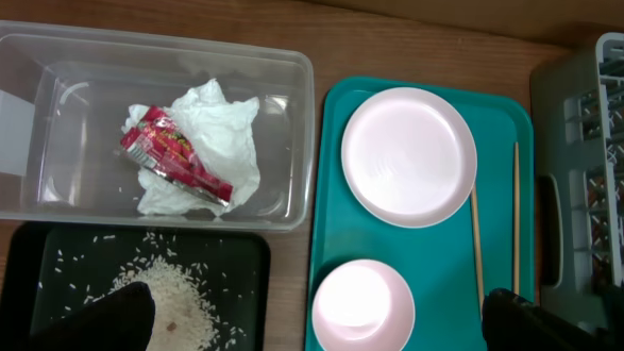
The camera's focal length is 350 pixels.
Q1. Which way is the black tray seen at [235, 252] from the gripper, left or right?
A) left B) right
A1. A

Q2. Depth of the black tray from the viewer?
A) 42.3 centimeters B) 21.7 centimeters
A2. A

